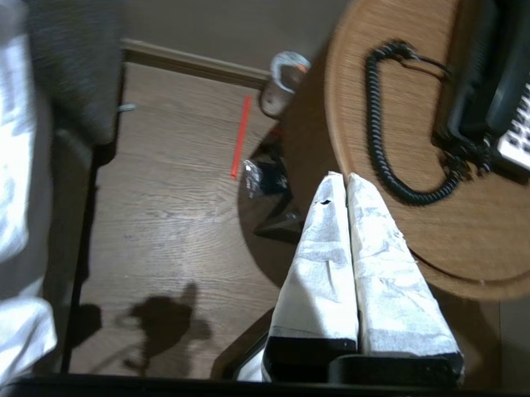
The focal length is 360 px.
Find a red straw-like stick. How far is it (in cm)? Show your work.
Position in the image: (247, 100)
Edges: (232, 178), (248, 95)
Size in pixels = sqrt((248 - 232)^2 + (178 - 95)^2) = 85 px
Actual size: about 23.1 cm
Depth = focal length * actual size / size in pixels = 360 * 23.1 / 85 = 97.8 cm
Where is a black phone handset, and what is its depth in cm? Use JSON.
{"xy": [500, 117], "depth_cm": 34.7}
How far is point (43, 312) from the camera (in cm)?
31.6
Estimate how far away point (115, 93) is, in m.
0.70
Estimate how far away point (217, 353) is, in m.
0.84
